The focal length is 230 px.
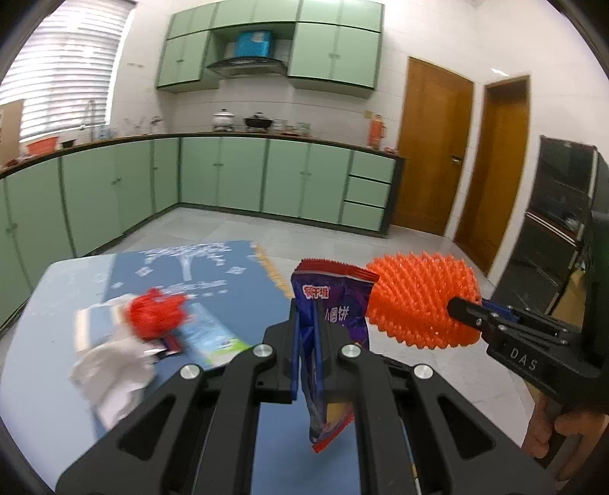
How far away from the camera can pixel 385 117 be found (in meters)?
2.10

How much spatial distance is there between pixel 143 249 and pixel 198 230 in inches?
20.11

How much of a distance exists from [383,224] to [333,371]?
83.43 inches

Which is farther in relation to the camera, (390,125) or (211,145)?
(390,125)

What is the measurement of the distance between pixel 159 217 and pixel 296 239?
1.34m

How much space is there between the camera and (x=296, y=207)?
208.8 centimetres

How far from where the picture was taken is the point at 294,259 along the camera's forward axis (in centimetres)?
155.6

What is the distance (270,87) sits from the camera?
6.818 feet

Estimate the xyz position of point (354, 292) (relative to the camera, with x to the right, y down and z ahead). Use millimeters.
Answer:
(32, 28, 149)

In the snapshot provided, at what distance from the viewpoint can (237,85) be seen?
2.08 m

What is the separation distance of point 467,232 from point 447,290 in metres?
2.83

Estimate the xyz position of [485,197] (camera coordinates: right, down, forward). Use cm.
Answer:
(201.3, -59.2, 201.6)

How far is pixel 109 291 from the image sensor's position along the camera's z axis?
0.977ft

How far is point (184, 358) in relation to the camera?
0.24 metres

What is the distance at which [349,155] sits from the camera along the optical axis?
6.006 feet

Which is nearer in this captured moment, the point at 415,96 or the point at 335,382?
the point at 335,382

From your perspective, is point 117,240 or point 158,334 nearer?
point 158,334
